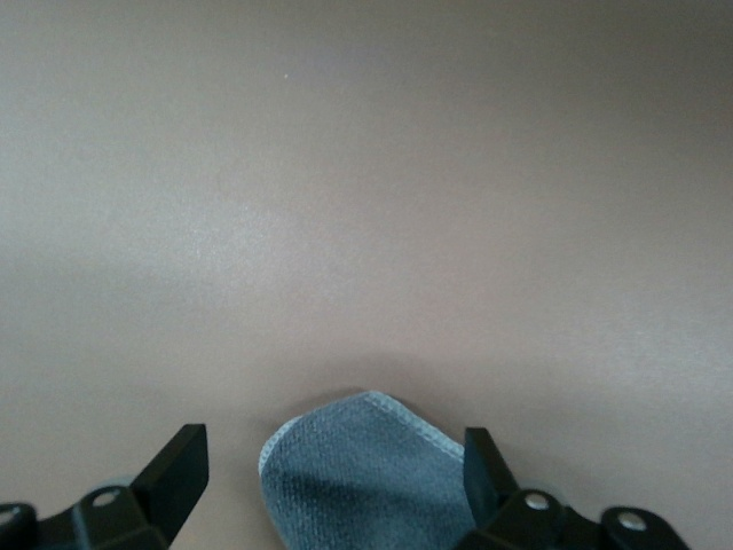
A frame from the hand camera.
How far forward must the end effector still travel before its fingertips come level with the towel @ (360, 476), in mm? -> 6
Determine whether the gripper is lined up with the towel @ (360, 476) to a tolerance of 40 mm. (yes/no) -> yes
